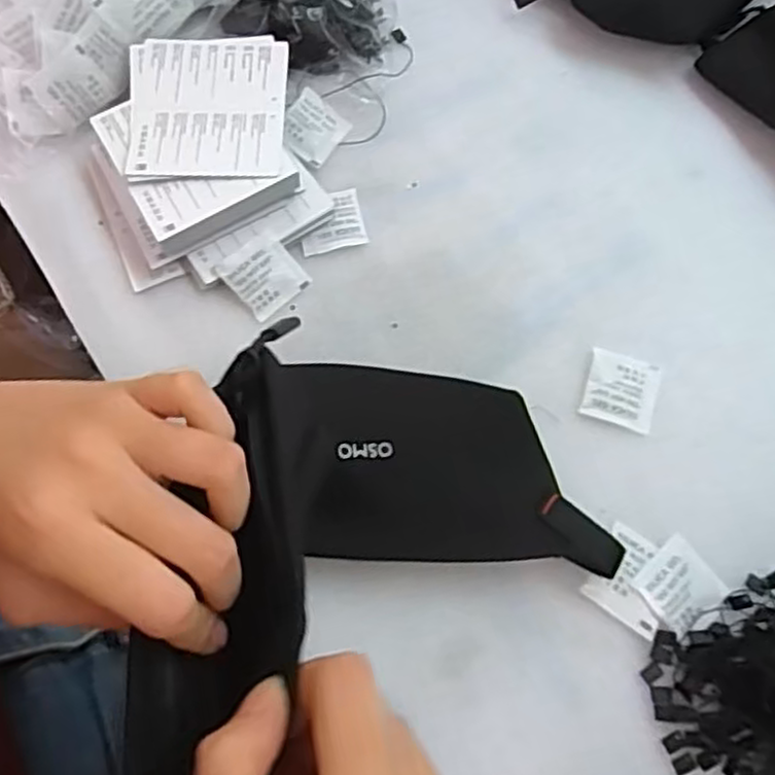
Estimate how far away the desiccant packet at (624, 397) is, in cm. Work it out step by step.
Endpoints: (628, 355), (611, 426)
Real size ≈ 4.1 cm
Size in the image = √((628 − 611)² + (426 − 355)²) = 73 px
Focal length ≈ 740 px
Depth = focal length × real size ÷ size in the image = 740 × 4.1 ÷ 73 = 41.6 cm
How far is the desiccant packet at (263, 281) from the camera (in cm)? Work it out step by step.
Endpoints: (237, 250), (289, 309)
Real size ≈ 4.6 cm
Size in the image = √((289 − 237)² + (309 − 250)²) = 79 px
Depth = focal length × real size ÷ size in the image = 740 × 4.6 ÷ 79 = 43.1 cm
